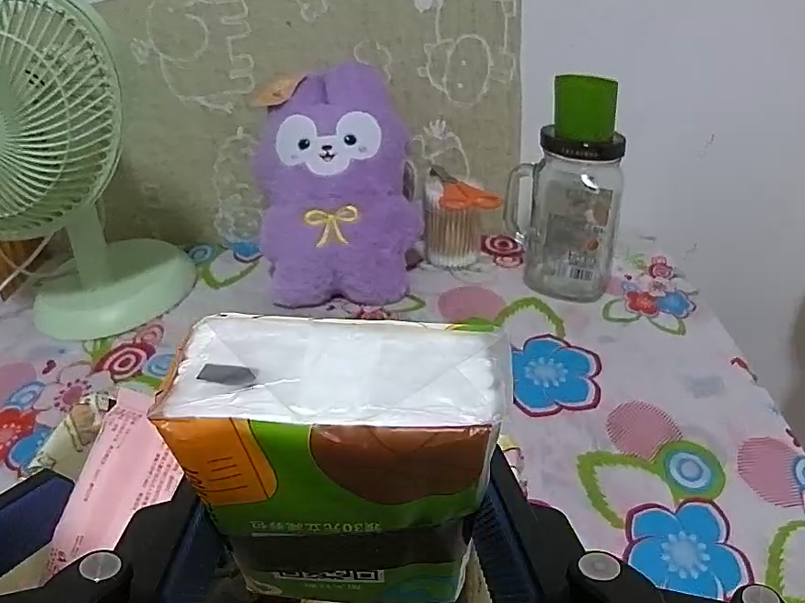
Which is wider when you consider the real objects, the purple plush toy or the green cap located at column 585, row 108?
[A] the purple plush toy
[B] the green cap
A
In the wrist camera image, does the mint green desk fan need to be moved right or left to be at the purple plush toy?
[A] left
[B] right
B
what's the camera-frame offset from the pink packet located at column 119, row 493 to the green patterned board located at column 335, row 52 (left/right, up/down, forward/back)?
[A] right 5 centimeters, down 30 centimeters, forward 37 centimeters
[B] right 5 centimeters, up 30 centimeters, forward 37 centimeters
[C] left 5 centimeters, up 30 centimeters, forward 37 centimeters
[D] left 5 centimeters, down 30 centimeters, forward 37 centimeters
B
